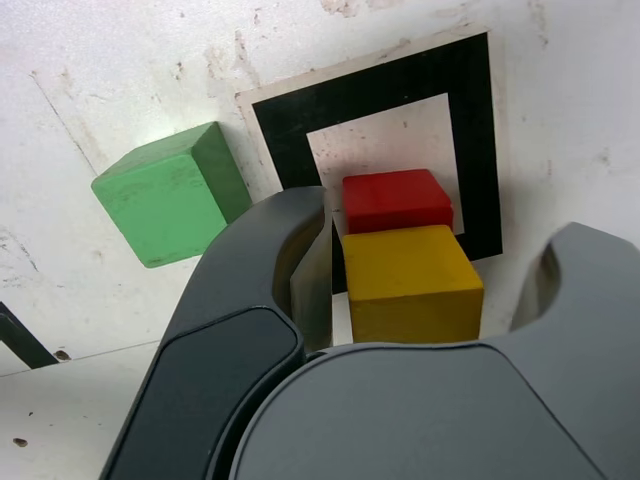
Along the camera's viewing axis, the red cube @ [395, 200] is 6.0 inches out.
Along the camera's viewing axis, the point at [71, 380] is 9.7 inches out.
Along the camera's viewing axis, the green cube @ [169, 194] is 5.5 inches out.
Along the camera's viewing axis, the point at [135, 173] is 5.4 inches out.
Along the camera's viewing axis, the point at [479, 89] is 6.3 inches out.
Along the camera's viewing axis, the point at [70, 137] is 6.6 inches out.
